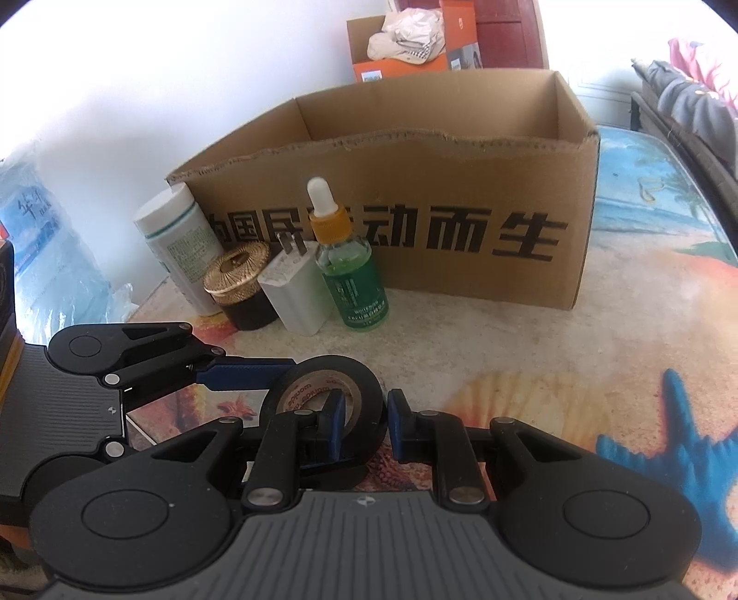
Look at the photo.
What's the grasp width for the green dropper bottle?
29 millimeters
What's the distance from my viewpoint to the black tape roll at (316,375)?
160 millimeters
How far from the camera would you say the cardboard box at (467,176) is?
146 millimeters
